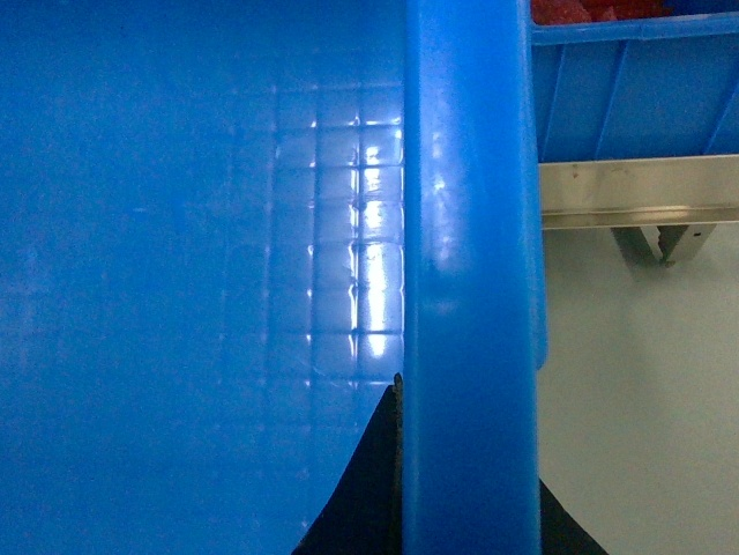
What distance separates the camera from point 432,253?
64 millimetres

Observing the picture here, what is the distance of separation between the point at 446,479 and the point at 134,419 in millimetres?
202

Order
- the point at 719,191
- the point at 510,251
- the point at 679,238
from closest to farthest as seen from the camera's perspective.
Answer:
the point at 510,251, the point at 719,191, the point at 679,238

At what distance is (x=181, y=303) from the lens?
0.225 m

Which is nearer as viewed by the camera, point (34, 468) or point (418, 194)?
point (418, 194)

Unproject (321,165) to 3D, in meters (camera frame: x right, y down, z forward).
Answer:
(-0.028, -0.060, 0.230)

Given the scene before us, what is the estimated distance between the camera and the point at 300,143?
0.233 meters

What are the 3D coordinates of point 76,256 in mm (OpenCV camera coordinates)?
(-153, -16, 234)

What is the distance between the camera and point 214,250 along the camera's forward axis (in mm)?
228

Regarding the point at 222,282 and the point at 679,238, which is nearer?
the point at 222,282

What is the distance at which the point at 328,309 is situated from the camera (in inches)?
8.51

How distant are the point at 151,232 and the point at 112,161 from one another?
0.152 feet

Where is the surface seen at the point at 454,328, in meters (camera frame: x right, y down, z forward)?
(0.010, 0.006, 0.063)

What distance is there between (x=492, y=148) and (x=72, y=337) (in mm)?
237

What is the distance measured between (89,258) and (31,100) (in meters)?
0.097

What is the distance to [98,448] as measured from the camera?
21.6cm

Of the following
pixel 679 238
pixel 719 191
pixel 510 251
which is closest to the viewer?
pixel 510 251

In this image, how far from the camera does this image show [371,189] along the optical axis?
224mm

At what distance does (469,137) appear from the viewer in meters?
0.066

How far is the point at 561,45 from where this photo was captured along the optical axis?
0.498 metres

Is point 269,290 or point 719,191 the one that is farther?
point 719,191

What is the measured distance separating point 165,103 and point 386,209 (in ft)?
0.432

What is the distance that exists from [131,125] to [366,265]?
147 millimetres
